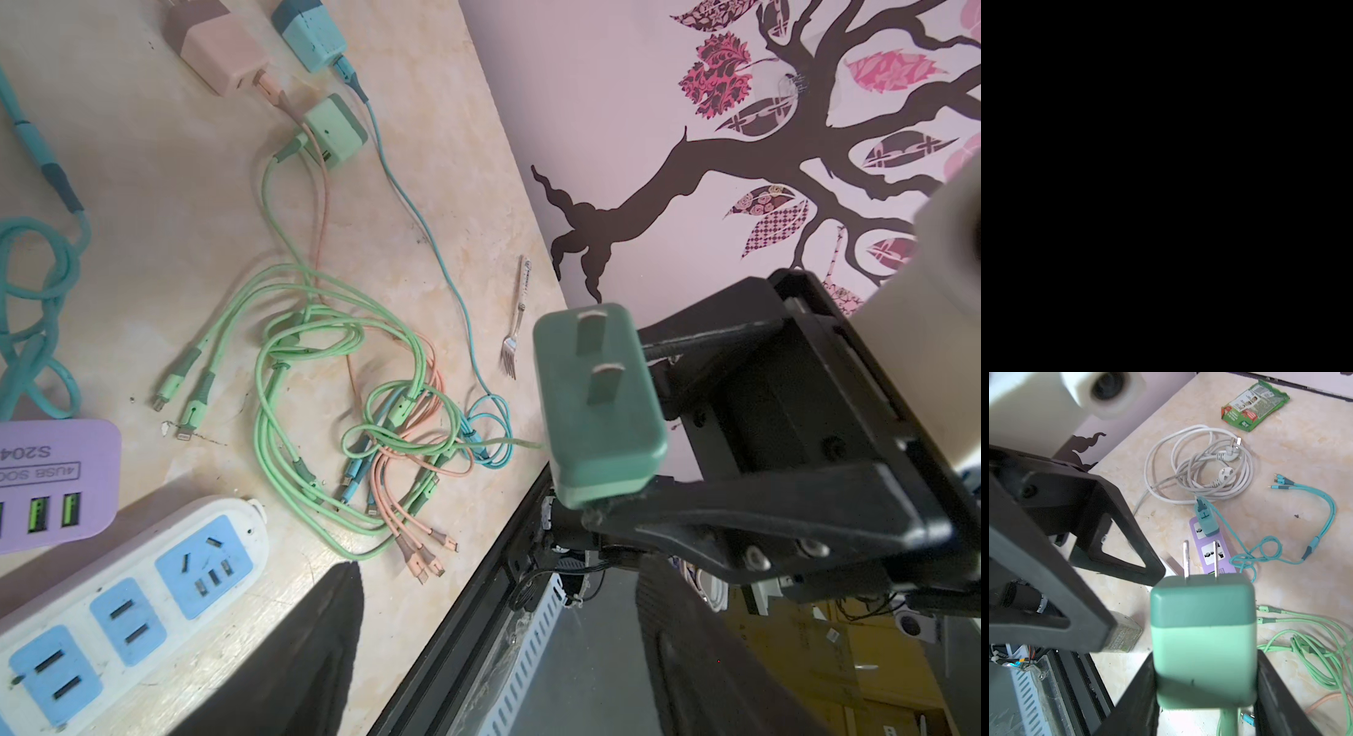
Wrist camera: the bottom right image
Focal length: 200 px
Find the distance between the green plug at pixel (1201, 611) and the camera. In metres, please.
I'd say 0.075 m.
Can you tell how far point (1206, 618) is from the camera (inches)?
It's 3.0 in away.
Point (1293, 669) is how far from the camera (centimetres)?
Depth: 25.3 cm.
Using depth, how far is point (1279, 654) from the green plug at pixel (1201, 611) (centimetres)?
Around 25.9 cm.
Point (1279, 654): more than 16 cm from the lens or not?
Yep.
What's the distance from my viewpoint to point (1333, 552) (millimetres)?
I'd estimate 280 mm.
